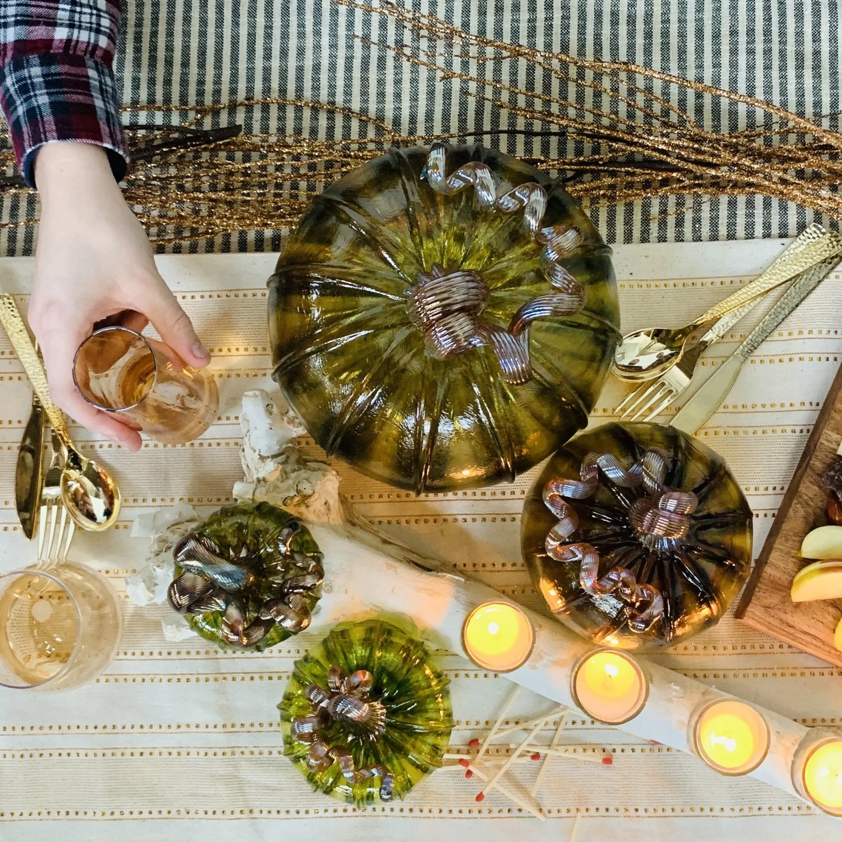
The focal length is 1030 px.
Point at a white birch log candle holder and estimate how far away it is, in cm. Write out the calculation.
Location: (450, 599)
Edge pixels: (238, 482), (799, 796)
Apparent size = √((799 - 238)² + (796 - 482)²) = 643 px
Physical size ≈ 40.4 cm
Depth = focal length · physical size / apparent size = 1030 · 40.4 / 643 = 64.7 cm
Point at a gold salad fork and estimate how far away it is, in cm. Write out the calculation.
Location: (52, 514)
Edge pixels: (50, 567), (54, 432)
Apparent size = √((54 - 50)² + (567 - 432)²) = 135 px
Physical size ≈ 9.3 cm
Depth = focal length · physical size / apparent size = 1030 · 9.3 / 135 = 71.0 cm
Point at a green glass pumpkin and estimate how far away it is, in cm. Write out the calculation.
Location: (392, 355)
Edge pixels: (281, 254), (597, 396)
Apparent size = √((597 - 281)² + (396 - 254)²) = 346 px
Physical size ≈ 18.7 cm
Depth = focal length · physical size / apparent size = 1030 · 18.7 / 346 = 55.7 cm
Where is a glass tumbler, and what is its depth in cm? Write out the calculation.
Location: (146, 386)
Edge pixels: (78, 348), (211, 421)
Apparent size = √((211 - 78)² + (421 - 348)²) = 152 px
Physical size ≈ 9.6 cm
Depth = focal length · physical size / apparent size = 1030 · 9.6 / 152 = 65.1 cm
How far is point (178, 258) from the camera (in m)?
0.708
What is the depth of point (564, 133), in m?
0.708
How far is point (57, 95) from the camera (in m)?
0.607
